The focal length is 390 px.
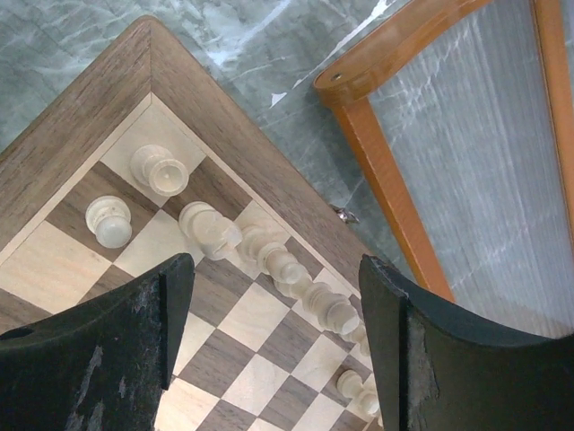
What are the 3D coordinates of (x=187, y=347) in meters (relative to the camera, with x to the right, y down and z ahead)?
(-0.048, 0.064, 0.189)

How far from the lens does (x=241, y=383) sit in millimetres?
211

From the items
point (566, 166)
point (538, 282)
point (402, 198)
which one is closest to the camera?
point (402, 198)

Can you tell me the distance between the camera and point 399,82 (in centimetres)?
23.9

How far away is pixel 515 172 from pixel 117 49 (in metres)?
0.310

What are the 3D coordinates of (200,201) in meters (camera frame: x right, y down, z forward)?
(-0.038, -0.006, 0.173)

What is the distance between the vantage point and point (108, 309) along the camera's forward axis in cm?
9.1

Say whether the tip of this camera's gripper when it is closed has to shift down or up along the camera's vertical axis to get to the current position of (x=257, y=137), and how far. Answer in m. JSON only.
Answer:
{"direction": "up", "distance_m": 0.053}

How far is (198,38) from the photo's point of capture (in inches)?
7.02

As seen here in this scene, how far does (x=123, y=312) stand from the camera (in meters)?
0.090

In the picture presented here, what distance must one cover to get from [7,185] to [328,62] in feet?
0.531

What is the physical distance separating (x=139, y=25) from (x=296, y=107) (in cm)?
9.1

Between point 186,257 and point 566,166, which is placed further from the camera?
point 566,166

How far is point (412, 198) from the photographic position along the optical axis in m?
0.268

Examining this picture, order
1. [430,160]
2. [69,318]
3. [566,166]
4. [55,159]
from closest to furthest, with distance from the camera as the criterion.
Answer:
[69,318] → [55,159] → [430,160] → [566,166]

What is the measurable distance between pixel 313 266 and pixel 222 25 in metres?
0.129

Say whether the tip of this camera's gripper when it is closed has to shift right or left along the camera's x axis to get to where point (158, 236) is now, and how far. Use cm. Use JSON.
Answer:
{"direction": "left", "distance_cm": 5.1}

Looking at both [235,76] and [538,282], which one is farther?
[538,282]

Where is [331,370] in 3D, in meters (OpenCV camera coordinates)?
(0.028, 0.097, 0.243)

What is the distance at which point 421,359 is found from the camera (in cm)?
7.9

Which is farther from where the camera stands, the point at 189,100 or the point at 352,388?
the point at 352,388

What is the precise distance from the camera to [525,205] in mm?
342

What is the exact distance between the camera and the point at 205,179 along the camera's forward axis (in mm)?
172

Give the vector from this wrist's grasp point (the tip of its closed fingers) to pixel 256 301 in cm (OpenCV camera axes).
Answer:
(-1.1, 2.6, 5.3)

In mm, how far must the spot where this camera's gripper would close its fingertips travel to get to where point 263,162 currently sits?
55

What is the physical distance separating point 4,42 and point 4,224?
69 mm
